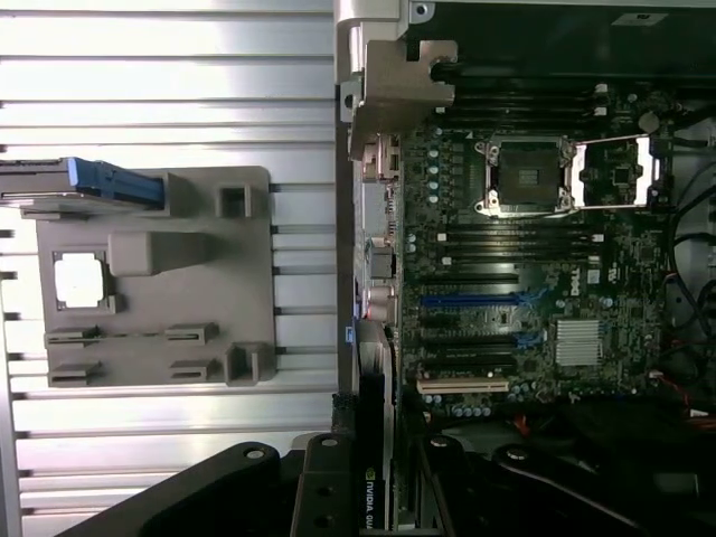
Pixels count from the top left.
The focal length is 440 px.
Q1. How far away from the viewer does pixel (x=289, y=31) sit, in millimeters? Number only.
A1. 409

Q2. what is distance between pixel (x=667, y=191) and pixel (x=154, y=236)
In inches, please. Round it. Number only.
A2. 18

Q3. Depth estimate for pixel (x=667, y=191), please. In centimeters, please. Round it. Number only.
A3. 42

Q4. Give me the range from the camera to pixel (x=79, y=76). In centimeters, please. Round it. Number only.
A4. 41

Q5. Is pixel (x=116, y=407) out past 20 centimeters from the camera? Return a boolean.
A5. True

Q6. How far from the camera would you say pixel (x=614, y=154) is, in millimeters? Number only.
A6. 414

